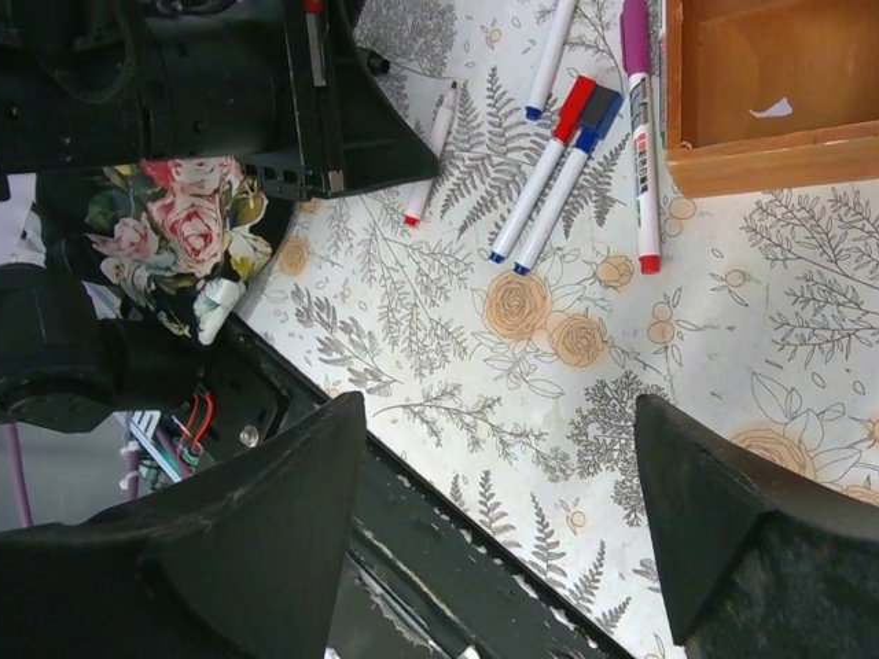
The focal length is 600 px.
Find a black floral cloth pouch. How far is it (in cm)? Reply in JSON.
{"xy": [164, 229], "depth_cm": 41.6}
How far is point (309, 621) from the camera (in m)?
0.108
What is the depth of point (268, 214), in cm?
38.9
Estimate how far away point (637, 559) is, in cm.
28.5
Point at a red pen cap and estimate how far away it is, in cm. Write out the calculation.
Position in the image: (584, 85)
Opposite edges: (559, 140), (587, 77)
Span in pixels = sqrt((587 - 559)^2 + (140 - 77)^2) = 69 px
Actual span: about 3.4 cm
Distance from the camera = focal length * actual span / span in pixels = 600 * 3.4 / 69 = 29.6 cm
